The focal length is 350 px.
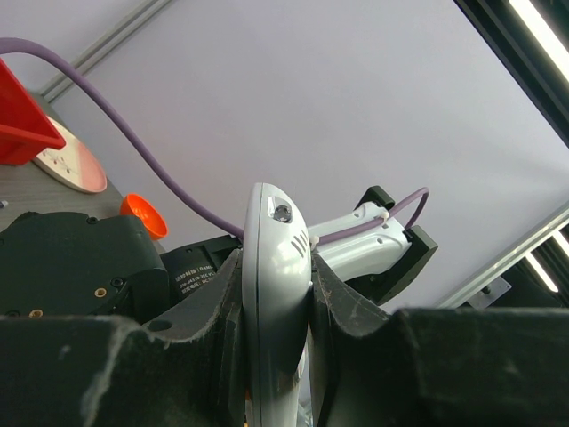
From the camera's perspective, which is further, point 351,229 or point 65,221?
point 351,229

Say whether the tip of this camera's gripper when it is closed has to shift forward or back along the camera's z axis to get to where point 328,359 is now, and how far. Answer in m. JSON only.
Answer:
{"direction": "back", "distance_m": 0.079}

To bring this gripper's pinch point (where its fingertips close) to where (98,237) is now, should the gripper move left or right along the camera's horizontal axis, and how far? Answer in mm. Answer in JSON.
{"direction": "left", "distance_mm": 77}

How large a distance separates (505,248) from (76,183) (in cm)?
97.9

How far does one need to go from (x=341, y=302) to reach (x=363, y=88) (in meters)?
0.839

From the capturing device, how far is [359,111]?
84.4 cm

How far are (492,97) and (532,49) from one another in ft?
7.126

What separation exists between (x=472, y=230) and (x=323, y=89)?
50.9 centimetres

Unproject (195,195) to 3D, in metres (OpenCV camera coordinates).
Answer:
(-0.220, -0.049, 0.851)

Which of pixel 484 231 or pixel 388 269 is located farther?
pixel 484 231

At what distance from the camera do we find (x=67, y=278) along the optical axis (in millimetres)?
133

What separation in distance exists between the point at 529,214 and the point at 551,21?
2.148 metres

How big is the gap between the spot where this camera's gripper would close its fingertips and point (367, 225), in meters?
0.194

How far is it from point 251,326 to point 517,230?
975mm

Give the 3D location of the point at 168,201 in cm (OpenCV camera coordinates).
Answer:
(-28.5, -3.4, 85.0)

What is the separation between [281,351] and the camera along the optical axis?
9.3 centimetres

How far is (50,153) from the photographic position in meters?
0.641

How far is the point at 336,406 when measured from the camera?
6.9 centimetres

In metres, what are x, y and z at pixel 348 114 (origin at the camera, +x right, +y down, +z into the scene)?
(0.152, -0.245, 0.844)

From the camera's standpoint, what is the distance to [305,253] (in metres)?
0.099

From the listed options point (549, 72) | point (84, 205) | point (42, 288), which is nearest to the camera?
point (42, 288)

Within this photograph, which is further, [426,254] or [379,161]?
[379,161]

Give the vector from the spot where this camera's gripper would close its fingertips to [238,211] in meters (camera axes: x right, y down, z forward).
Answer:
(-0.111, -0.028, 0.706)

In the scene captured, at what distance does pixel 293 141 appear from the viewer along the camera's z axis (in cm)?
84.8

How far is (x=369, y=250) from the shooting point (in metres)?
0.312

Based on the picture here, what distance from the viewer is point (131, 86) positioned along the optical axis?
0.840m

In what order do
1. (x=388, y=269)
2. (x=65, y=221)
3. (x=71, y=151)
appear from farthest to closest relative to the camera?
(x=71, y=151)
(x=388, y=269)
(x=65, y=221)
